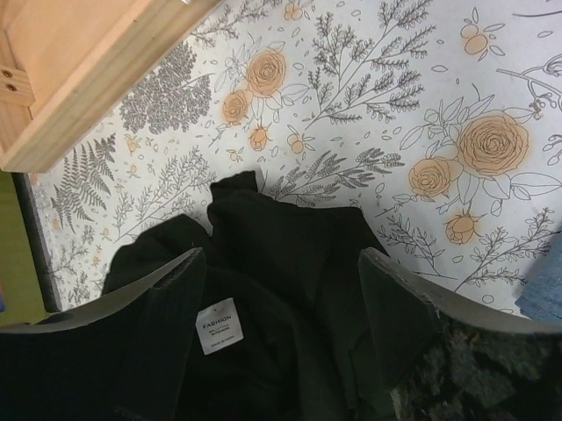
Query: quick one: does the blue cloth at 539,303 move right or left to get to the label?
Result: left
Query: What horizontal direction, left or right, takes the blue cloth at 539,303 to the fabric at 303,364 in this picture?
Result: left
